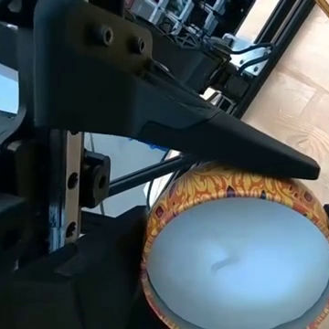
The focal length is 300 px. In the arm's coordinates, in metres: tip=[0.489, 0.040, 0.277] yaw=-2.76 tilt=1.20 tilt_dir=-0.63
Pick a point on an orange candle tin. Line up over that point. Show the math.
Orange candle tin: pixel (240, 251)
Going straight down, the gripper lands at: (234, 216)
Gap right in the image ≈ 0.009 m
Gap up in the image ≈ -0.017 m
Image right, in the arm's axes = (cos(yaw), sin(yaw)) = (cos(-2.76), sin(-2.76)) = (-0.928, -0.372)
Image up, in the arm's axes = (-sin(yaw), cos(yaw)) = (0.372, -0.928)
Move = gap right × image right + gap up × image up = 0.009 × (-0.928, -0.372) + (-0.017) × (0.372, -0.928) = (-0.015, 0.012) m
Goal = tip + move = (0.489, 0.040) + (-0.015, 0.012) = (0.474, 0.052) m
Length of the move = √((-0.015)² + 0.012²) = 0.019 m
Lined up to begin with (within 0.02 m)? 0.019 < 0.02, so yes
